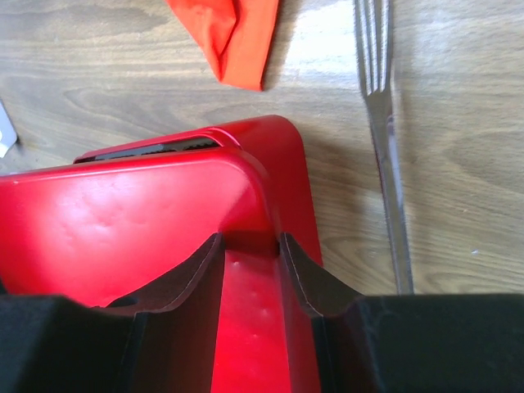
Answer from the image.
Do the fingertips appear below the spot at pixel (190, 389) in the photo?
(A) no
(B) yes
A
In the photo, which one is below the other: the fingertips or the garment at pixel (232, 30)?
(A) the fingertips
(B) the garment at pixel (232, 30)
A
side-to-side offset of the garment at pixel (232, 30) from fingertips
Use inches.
Left: 0.5 inches
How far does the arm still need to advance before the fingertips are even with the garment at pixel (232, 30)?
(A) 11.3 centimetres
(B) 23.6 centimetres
A
